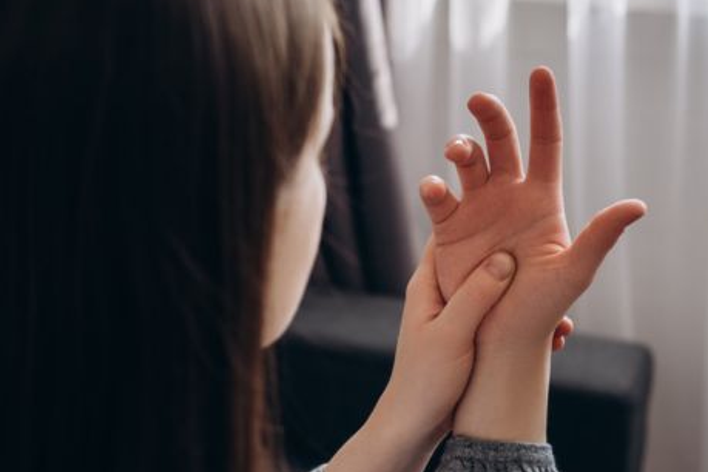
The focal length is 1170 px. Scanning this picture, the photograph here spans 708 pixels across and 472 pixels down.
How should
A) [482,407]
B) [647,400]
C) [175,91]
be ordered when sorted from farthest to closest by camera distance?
[647,400] → [482,407] → [175,91]

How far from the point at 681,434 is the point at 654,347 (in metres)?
0.14

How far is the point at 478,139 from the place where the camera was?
68.6 inches

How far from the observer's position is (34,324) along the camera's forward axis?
0.58 metres

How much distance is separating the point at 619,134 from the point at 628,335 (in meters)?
0.30

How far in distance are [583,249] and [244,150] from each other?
35cm

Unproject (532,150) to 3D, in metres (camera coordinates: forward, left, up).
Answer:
(0.88, -0.14, 0.06)

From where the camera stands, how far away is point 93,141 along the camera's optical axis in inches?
21.9

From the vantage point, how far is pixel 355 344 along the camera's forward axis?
5.03 feet

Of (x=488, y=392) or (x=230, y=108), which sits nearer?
(x=230, y=108)

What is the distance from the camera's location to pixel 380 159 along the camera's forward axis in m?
1.69

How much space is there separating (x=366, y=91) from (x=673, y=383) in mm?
627

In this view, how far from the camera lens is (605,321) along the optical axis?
172 centimetres

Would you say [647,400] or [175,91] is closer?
[175,91]

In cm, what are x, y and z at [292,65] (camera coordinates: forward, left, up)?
(61, 3, 9)

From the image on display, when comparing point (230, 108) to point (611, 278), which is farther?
point (611, 278)

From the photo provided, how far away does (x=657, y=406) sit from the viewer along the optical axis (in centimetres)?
175

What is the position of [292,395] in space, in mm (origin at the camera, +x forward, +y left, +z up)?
(1573, 83, -214)

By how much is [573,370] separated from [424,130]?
51 centimetres

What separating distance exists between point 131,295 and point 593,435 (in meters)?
0.97

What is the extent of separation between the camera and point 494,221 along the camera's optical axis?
2.96 feet

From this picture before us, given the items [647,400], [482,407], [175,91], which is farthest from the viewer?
[647,400]

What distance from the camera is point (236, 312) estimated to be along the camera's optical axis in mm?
609
